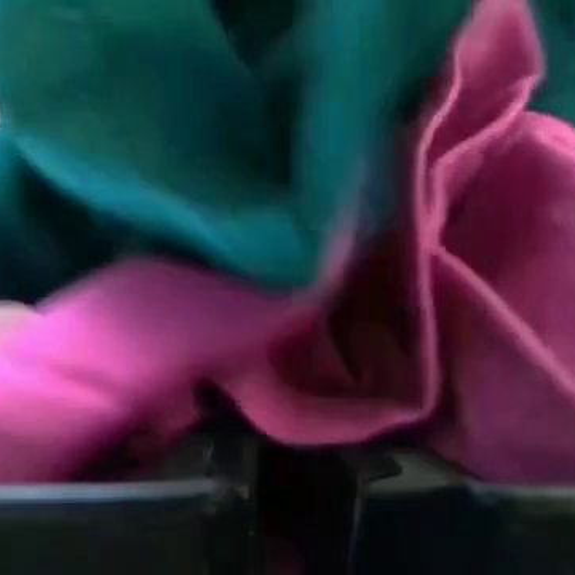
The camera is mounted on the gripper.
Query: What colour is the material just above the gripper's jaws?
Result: Bright pink
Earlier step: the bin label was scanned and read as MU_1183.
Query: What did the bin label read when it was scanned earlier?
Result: The bin label read MU_1183.
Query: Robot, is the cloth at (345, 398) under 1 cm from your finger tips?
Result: nope
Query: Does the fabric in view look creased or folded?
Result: Yes, the fabric is clearly bunched up in folds.
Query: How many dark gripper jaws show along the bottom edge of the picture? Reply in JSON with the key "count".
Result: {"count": 2}
